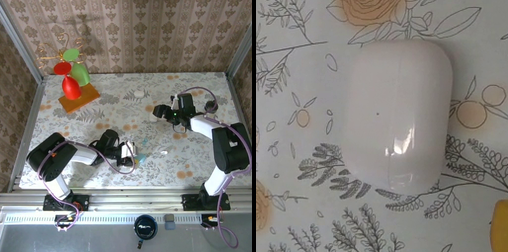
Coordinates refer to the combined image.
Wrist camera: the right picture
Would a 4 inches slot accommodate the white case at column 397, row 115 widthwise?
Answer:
Yes.
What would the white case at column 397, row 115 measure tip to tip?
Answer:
2.3 inches.
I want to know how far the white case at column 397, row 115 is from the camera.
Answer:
5.6 inches.
